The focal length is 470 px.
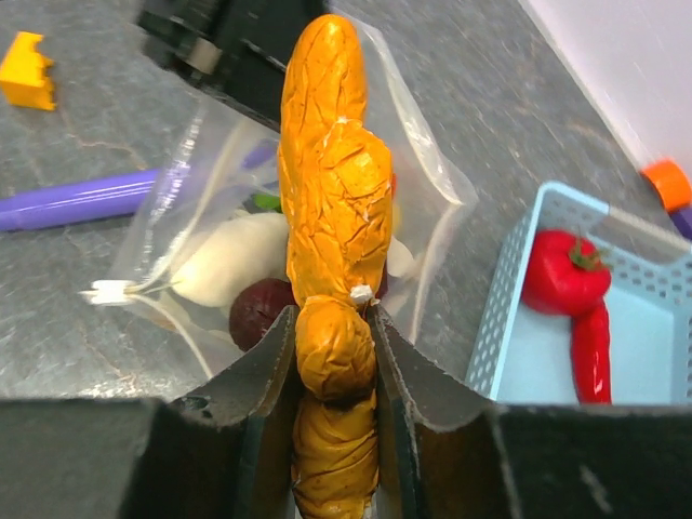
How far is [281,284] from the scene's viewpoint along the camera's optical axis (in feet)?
0.880

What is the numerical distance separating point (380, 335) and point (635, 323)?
17.59 inches

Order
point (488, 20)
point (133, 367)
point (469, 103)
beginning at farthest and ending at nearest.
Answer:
point (488, 20), point (469, 103), point (133, 367)

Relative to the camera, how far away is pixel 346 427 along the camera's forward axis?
105mm

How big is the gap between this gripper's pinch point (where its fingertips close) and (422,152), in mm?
88

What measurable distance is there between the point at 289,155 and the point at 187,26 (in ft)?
0.194

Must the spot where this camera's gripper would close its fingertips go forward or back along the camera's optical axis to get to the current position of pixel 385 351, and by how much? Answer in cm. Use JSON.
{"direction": "back", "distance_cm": 4.7}

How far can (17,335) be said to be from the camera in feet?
1.138

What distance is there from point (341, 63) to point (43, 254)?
359mm

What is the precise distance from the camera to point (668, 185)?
538mm

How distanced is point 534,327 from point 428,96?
29.0 centimetres

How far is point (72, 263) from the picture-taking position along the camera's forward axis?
379mm

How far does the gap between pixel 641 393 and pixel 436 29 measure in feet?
1.592

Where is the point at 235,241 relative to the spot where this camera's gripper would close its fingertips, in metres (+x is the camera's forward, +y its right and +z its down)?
(0.135, -0.065, -0.028)

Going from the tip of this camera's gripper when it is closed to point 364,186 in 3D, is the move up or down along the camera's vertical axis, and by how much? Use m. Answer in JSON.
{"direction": "up", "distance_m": 0.036}

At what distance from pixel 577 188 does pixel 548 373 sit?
0.759 feet

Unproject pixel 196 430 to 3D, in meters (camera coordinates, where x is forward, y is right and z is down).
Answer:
(0.041, -0.013, 0.015)

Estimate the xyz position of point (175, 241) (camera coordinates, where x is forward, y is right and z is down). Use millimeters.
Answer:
(191, -70, -7)

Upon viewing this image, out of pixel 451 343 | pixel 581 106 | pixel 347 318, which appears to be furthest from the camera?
pixel 581 106

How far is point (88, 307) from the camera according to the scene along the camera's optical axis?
1.201 feet

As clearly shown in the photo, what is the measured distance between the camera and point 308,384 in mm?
101

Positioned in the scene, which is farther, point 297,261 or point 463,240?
point 463,240

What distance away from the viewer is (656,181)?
543 millimetres

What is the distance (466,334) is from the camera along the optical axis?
423mm

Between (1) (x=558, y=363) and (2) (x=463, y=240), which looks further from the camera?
(2) (x=463, y=240)

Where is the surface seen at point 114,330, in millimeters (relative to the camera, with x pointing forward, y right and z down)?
(363, -182, 56)

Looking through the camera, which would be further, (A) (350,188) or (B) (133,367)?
(B) (133,367)
